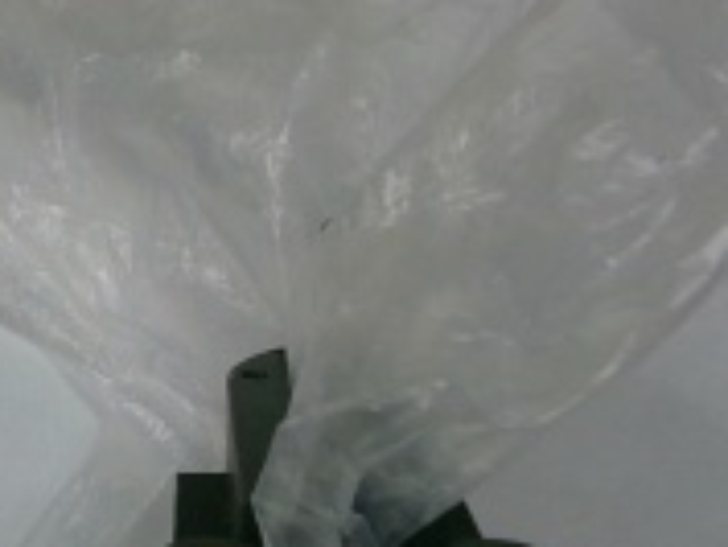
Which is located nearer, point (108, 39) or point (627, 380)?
point (627, 380)

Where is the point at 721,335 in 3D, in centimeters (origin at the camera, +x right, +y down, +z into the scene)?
(4.4, 0.8, 12.1)

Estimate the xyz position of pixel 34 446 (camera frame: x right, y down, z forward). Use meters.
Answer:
(-0.037, 0.019, 0.095)

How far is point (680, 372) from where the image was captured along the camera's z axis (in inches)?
4.68

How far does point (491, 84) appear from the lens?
12.2 centimetres

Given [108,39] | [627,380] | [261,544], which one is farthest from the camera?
[108,39]

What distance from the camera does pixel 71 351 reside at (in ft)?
0.297

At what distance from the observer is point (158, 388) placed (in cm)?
9.0

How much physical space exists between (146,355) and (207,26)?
2.12 inches

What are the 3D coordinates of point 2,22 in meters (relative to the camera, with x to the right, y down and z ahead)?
(-0.051, -0.036, 0.123)

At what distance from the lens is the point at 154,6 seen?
0.127 metres

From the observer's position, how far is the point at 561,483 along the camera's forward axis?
0.102 m

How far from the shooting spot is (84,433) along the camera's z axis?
87 millimetres

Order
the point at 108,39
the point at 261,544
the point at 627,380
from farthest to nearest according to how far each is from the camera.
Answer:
the point at 108,39 → the point at 627,380 → the point at 261,544

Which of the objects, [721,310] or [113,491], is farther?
[721,310]

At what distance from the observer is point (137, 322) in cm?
9.3

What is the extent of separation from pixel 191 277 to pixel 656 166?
0.056 m

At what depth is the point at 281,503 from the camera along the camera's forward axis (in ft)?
0.249

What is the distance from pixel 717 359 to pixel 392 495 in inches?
2.36

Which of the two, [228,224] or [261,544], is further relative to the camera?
[228,224]

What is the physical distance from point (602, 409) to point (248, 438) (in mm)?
40
